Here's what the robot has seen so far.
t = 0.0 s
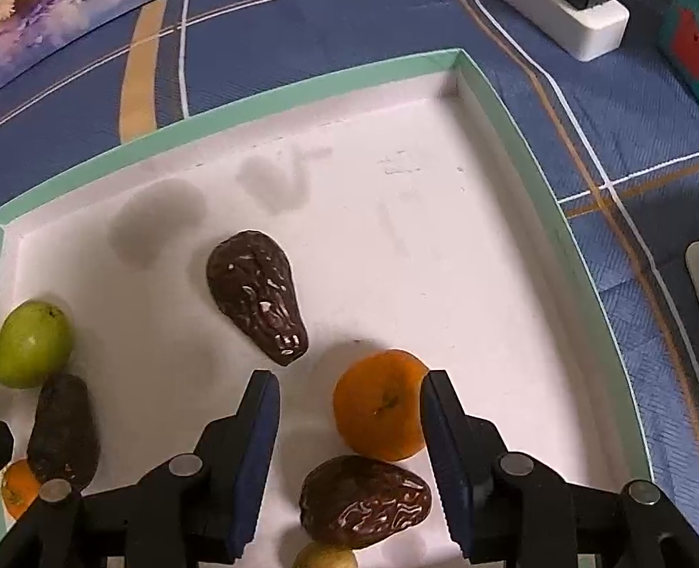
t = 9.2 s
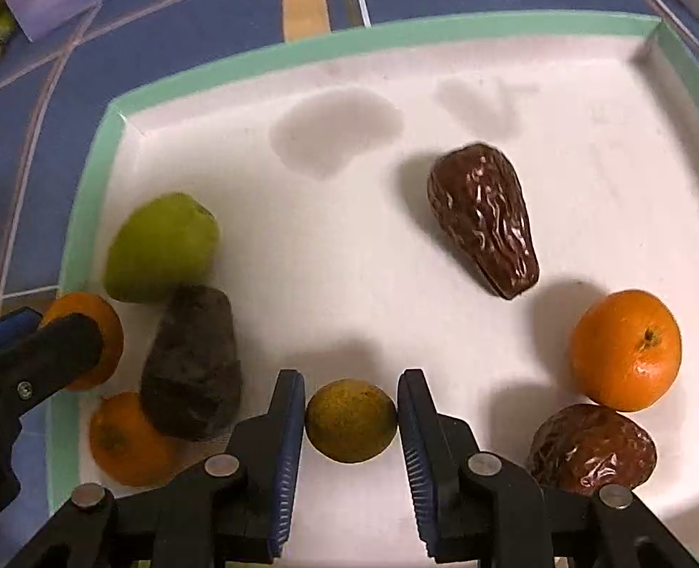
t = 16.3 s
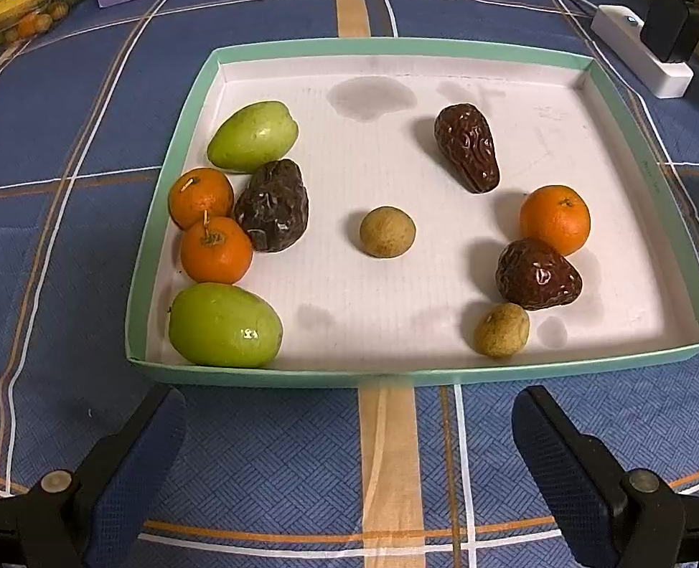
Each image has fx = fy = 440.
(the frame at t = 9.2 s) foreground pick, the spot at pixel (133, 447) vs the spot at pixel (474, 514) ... The spot at pixel (474, 514).
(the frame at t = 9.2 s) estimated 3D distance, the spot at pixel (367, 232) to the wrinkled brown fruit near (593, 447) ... 0.112 m.
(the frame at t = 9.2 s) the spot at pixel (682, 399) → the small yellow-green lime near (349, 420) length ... 0.124 m.
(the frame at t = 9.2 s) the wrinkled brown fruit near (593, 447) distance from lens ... 0.105 m.
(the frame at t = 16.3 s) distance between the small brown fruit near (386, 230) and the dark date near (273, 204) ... 0.055 m.
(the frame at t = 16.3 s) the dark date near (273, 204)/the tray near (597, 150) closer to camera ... The dark date.
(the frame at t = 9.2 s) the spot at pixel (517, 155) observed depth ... 0.170 m.
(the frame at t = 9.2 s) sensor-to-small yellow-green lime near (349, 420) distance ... 0.115 m.
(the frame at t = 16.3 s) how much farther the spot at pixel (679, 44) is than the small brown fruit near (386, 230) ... 0.049 m.
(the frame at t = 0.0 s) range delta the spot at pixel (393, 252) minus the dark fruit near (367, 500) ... 0.059 m.
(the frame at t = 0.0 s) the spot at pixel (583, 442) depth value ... 0.151 m.
